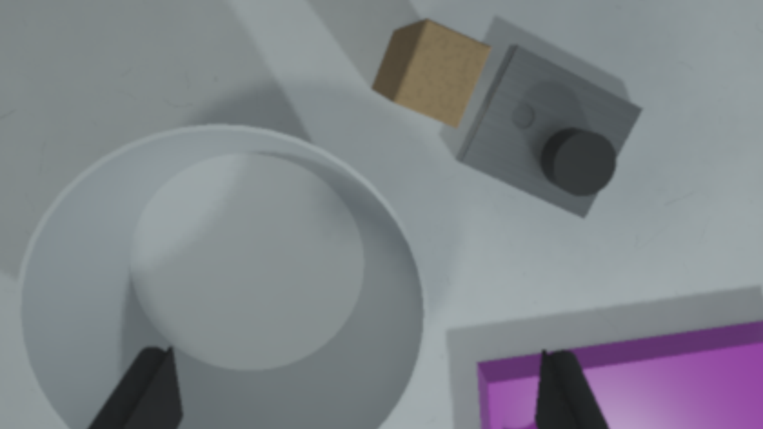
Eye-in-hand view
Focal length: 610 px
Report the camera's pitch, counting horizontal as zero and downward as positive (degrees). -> 74 deg
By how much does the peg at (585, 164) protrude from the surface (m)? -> 0.02 m
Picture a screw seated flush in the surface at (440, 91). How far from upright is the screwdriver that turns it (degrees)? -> 0 deg
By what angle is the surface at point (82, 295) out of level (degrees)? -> 73 deg
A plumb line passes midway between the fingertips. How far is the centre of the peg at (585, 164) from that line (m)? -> 0.12 m
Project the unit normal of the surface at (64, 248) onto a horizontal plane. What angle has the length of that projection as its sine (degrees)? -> 76 deg
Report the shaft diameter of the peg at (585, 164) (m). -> 0.03 m
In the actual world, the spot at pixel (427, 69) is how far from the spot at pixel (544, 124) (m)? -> 0.11 m
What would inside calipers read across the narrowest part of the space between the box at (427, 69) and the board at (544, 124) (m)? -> 0.03 m
